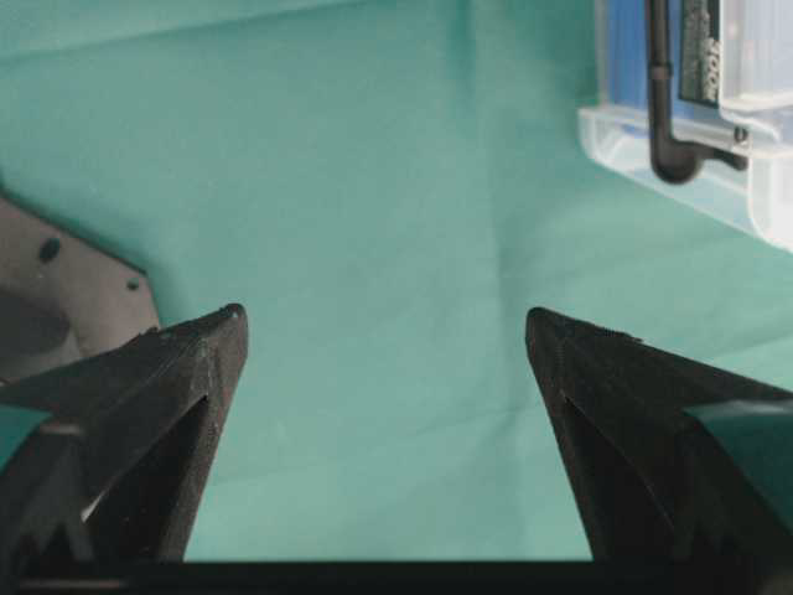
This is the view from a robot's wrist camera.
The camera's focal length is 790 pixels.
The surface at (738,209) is 5.3 inches above the table.
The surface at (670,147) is 4.0 inches above the table.
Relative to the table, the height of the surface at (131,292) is 0.8 inches.
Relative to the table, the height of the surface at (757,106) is 6.2 inches.
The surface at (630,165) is 1.5 inches above the table.
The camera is 15.4 inches above the table.
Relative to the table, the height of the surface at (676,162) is 4.0 inches.
